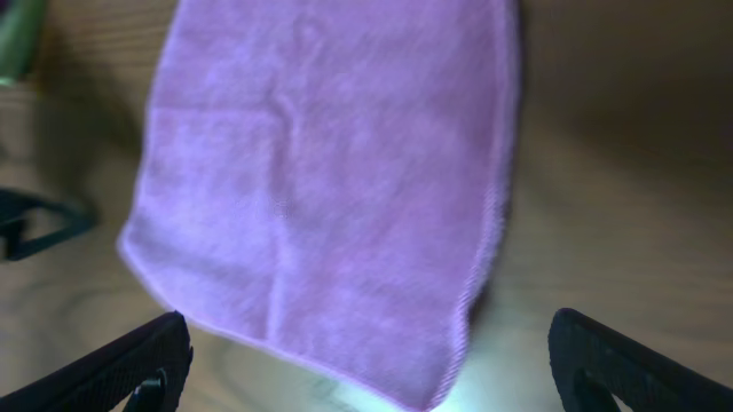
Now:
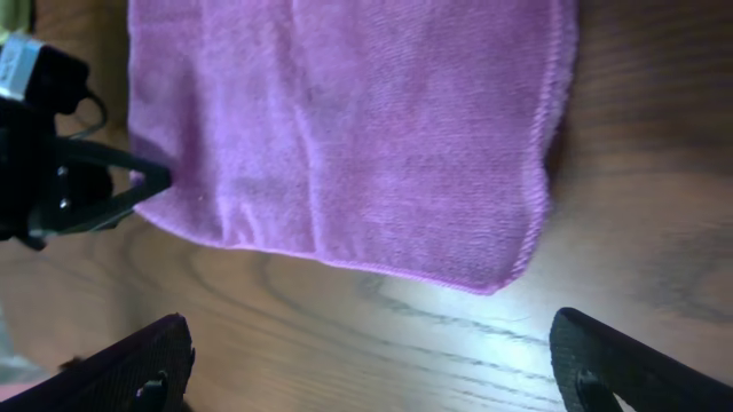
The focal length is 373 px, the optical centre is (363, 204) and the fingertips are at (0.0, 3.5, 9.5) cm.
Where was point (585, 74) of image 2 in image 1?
[509, 253]
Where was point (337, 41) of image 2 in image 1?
[326, 170]
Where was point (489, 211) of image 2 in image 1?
[424, 339]
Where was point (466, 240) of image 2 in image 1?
[403, 359]
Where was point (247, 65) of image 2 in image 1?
[241, 164]
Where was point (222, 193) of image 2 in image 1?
[188, 266]
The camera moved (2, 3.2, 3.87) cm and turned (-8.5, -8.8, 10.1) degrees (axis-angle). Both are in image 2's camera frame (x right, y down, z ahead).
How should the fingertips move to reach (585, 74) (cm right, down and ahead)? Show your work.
Same point in image 1: (509, 253)
Lens distortion: small
Corrected for the turn = (509, 253) rotated by (8.5, 8.8, -10.1) degrees = (581, 166)
Parallax in y = 166 − 74 = 92 px
Pixels from centre = 166 − 204 = -38 px
Depth = (focal length × move down − pixels from centre × move ahead) ÷ parallax = (373 × 3.2 − (-38) × 3.87) ÷ 92 = (1193.6 − (-147.06)) ÷ 92 = 1340.66 ÷ 92 = 14.6 cm
Right of the camera = (x − centre x) × depth ÷ focal length = (585 − 363) × 14.6 ÷ 373 = 8.7 cm
Down from the camera = (y − centre y) × depth ÷ focal length = (74 − 204) × 14.6 ÷ 373 = -5.1 cm
Offset = (right, down, depth) − fingertips = (8.7, -5.1, 14.6) − (0.0, 3.5, 9.5) = (8.7, -8.6, 5.1) cm
Would closing now pinch that exact spot? no
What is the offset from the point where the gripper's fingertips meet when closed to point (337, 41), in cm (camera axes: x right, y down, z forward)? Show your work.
Same point in image 1: (326, 170)
Lens distortion: small
Corrected for the turn = (326, 170) rotated by (8.5, 8.8, -10.1) degrees = (373, 116)
Parallax in y = 116 − 41 = 75 px
Pixels from centre = 116 − 204 = -88 px
Depth = (focal length × move down − pixels from centre × move ahead) ÷ parallax = (373 × 3.2 − (-88) × 3.87) ÷ 75 = (1193.6 − (-340.56)) ÷ 75 = 1534.16 ÷ 75 = 20.5 cm
Right of the camera = (x − centre x) × depth ÷ focal length = (337 − 363) × 20.5 ÷ 373 = -1.4 cm
Down from the camera = (y − centre y) × depth ÷ focal length = (41 − 204) × 20.5 ÷ 373 = -9.0 cm
Offset = (right, down, depth) − fingertips = (-1.4, -9.0, 20.5) − (0.0, 3.5, 9.5) = (-1.4, -12.5, 11.0) cm
Would closing now pinch that exact spot? no
